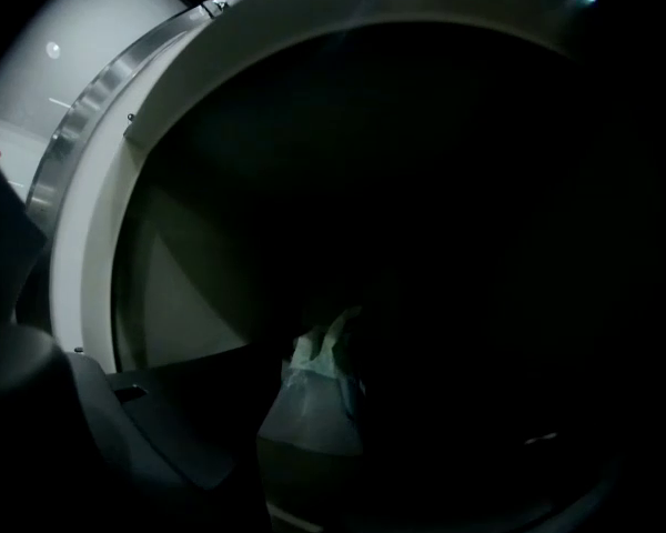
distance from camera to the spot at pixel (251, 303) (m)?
0.257 metres
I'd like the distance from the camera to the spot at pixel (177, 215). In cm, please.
12.8 centimetres
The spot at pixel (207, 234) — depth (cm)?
16.7 centimetres
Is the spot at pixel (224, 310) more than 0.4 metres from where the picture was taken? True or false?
false
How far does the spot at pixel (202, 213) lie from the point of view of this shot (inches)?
6.1 inches
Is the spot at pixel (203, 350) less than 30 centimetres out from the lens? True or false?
true
